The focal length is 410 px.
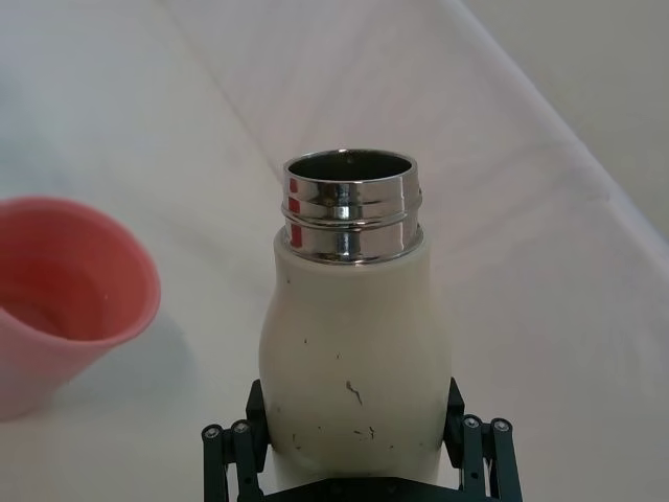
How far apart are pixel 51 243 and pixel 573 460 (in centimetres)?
49.4

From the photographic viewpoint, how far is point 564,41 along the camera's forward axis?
0.467 m

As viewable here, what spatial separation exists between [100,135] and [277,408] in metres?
0.305

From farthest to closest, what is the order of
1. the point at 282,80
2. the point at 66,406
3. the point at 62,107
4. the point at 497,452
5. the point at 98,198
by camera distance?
1. the point at 282,80
2. the point at 62,107
3. the point at 98,198
4. the point at 66,406
5. the point at 497,452

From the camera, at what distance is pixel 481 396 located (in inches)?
18.11

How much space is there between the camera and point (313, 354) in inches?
4.97

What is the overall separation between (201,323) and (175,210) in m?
0.112

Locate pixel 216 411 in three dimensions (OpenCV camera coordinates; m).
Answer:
(-0.077, 0.098, 0.261)

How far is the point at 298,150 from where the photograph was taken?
1.726 feet

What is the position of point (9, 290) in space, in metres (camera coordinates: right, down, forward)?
(-0.146, 0.015, 0.182)

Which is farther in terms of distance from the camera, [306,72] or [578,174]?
[306,72]

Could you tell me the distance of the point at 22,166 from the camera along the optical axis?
263mm

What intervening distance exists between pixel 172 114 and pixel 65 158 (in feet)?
0.568

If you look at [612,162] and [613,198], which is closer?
[613,198]

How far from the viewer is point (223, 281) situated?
1.120 ft

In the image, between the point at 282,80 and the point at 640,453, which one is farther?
the point at 282,80

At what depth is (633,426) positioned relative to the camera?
1.299ft

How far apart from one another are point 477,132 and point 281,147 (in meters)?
0.245

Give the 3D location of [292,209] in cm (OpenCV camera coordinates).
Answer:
(-1.3, -1.4, 12.2)

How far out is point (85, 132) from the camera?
32.6 centimetres

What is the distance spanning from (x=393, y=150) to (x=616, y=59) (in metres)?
0.262

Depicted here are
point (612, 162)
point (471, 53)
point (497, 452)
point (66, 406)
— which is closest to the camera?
point (497, 452)

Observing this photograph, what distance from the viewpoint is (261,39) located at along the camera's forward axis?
529 millimetres
